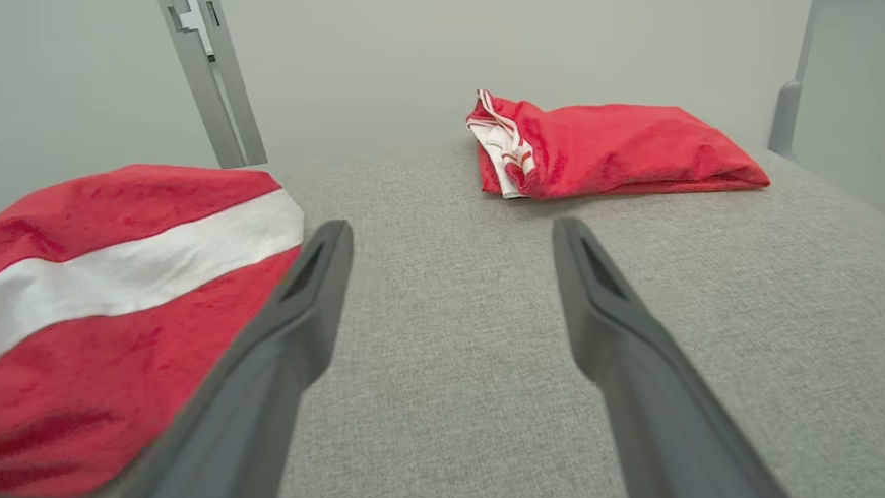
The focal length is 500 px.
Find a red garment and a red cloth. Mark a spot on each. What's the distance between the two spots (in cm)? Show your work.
Red garment: at (29, 359), depth ≈ 20.7 cm
Red cloth: at (617, 147), depth ≈ 36.5 cm
Gap across the image ≈ 32.1 cm
Depth gap = 36.5 − 20.7 = 15.8 cm
Distance = √(gap across the image² + depth gap²) = √(32.1² + 15.8²) = 35.8 cm
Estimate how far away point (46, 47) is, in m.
0.707
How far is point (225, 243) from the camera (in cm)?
28.9
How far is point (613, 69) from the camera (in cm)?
85.2
